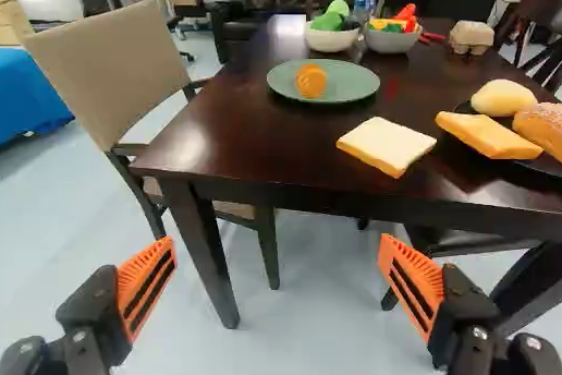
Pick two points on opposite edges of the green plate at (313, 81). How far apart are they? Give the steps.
Real size ≈ 25.1 cm
Edges: (267, 81), (379, 81)
Size in pixels = 379 - 267 = 112 px
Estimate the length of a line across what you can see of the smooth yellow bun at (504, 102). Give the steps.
Real size ≈ 6.4 cm
Edges: (504, 80), (504, 116)
Size in pixels = 116 - 80 = 36 px
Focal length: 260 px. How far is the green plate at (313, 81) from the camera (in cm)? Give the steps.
Distance = focal length · real size / size in pixels = 260 · 25.1 / 112 = 58.3 cm
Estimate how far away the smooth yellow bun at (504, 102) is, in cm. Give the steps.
Distance = focal length · real size / size in pixels = 260 · 6.4 / 36 = 46.2 cm
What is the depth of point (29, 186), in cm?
149.0
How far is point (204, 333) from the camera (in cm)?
89.2
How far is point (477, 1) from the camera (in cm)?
258.6
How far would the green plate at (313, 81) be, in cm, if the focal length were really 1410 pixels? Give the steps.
Distance = focal length · real size / size in pixels = 1410 · 25.1 / 112 = 316.0 cm
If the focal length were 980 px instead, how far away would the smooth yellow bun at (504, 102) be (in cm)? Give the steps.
Distance = focal length · real size / size in pixels = 980 · 6.4 / 36 = 174.2 cm
